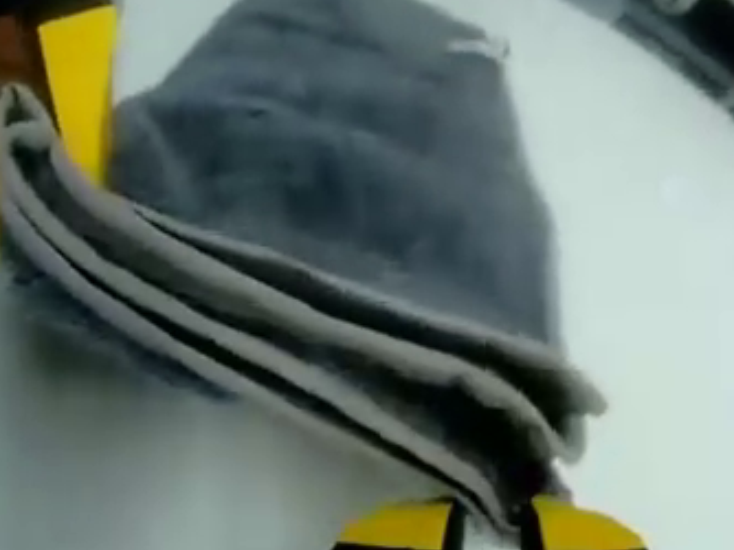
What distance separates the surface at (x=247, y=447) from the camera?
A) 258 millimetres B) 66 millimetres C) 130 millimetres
C) 130 millimetres
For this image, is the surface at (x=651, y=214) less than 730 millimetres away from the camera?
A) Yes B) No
A) Yes
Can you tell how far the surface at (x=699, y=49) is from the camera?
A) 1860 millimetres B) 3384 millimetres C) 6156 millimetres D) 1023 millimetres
A) 1860 millimetres
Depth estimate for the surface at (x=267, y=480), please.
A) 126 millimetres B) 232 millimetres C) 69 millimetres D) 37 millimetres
A) 126 millimetres
